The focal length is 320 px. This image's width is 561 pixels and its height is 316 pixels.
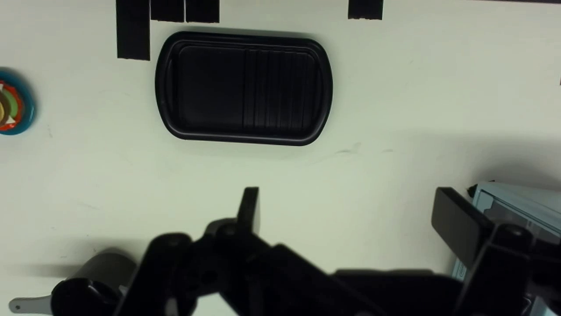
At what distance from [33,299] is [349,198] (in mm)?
518

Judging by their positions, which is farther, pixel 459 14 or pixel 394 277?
pixel 459 14

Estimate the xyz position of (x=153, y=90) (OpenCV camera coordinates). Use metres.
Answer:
(-0.199, -0.106, 0.498)

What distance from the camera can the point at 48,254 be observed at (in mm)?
559

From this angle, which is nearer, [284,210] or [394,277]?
[394,277]

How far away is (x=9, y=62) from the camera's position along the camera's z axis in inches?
19.32

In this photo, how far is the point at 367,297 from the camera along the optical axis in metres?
0.079

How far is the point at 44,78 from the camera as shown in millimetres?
496

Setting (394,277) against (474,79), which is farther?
(474,79)

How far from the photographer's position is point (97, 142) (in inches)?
20.33

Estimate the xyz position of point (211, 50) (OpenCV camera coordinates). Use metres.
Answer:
(-0.104, -0.162, 0.477)

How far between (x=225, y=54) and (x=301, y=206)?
267 mm

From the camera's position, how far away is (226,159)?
51.9 cm

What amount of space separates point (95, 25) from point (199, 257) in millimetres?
501

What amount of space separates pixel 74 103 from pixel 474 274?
0.574 meters

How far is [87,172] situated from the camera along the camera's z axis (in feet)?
1.730

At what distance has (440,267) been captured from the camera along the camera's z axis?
0.556 m

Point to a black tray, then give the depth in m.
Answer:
[243, 87], 0.490 m
